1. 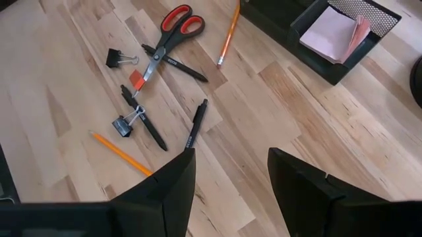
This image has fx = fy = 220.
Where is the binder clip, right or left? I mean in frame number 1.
left
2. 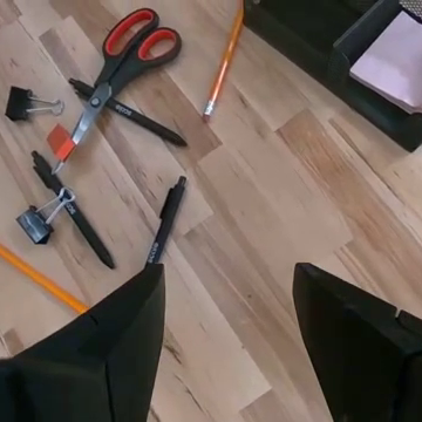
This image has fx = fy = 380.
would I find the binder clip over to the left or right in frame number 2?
left
